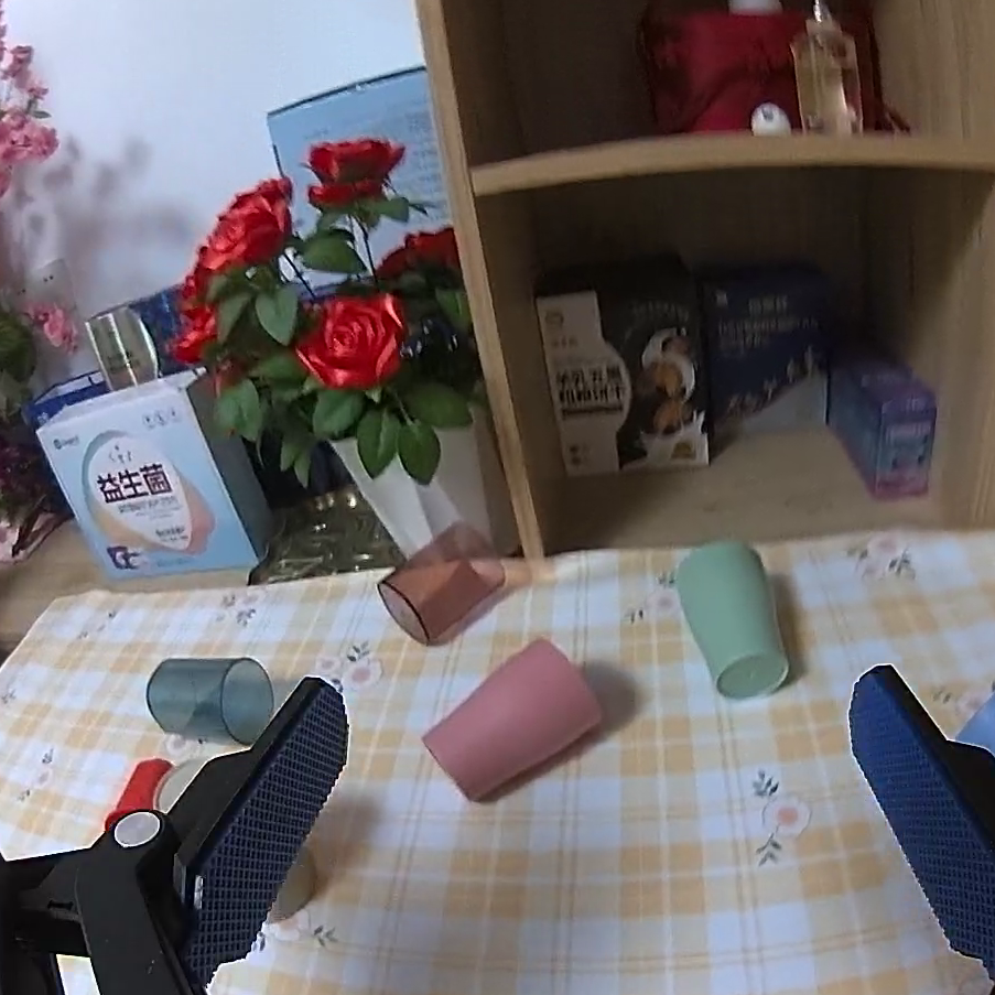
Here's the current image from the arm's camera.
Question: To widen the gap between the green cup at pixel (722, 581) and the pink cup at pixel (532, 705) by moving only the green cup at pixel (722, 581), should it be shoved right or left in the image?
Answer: Right.

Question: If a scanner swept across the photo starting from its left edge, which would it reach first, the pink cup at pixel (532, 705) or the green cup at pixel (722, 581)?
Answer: The pink cup.

